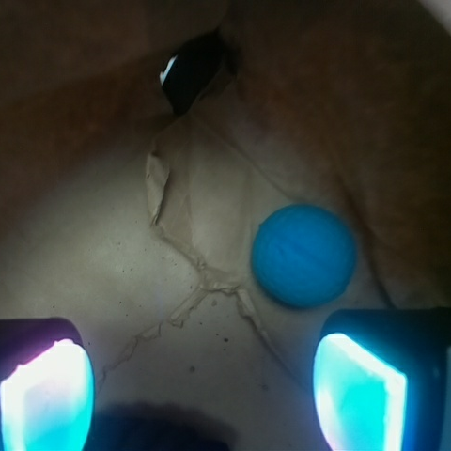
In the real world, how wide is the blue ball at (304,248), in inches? Looks like 1.6 in.
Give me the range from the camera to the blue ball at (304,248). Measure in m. Looks like 0.118 m.
